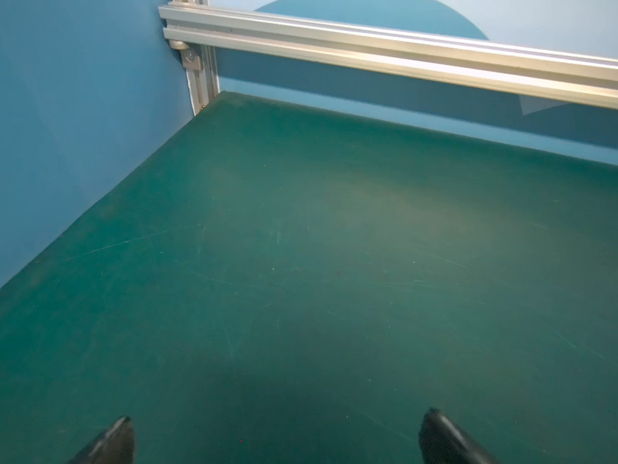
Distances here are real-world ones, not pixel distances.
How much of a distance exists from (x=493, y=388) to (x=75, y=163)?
1.238 ft

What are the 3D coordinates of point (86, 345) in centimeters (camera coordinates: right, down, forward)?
(-14.0, 6.6, 15.8)

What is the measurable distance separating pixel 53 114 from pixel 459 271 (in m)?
0.369

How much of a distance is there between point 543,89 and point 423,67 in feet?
0.334

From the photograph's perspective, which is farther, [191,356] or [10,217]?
[10,217]

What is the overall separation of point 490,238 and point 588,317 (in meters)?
0.079

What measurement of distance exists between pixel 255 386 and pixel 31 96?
28.6 cm

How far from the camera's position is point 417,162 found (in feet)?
1.104

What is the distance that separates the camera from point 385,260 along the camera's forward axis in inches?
9.20

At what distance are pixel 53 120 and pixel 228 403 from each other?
0.277 m

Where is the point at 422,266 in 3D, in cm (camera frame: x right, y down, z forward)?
(8.8, 2.7, 23.4)

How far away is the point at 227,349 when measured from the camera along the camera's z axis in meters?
0.168

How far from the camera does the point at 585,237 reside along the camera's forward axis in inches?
11.00

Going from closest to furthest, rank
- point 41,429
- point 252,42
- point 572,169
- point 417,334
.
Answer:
point 41,429 → point 417,334 → point 252,42 → point 572,169

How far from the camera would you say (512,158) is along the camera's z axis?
360 millimetres

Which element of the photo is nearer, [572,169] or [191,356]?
[191,356]

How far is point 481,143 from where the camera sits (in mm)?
378

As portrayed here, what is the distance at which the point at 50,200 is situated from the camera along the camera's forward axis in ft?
0.773

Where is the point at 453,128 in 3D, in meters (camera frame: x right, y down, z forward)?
(0.171, -0.113, 0.381)

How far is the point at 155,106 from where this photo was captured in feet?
1.150

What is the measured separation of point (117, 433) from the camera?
0.071 metres

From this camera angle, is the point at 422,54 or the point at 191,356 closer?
the point at 191,356

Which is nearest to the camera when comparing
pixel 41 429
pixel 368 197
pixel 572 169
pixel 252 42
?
pixel 41 429
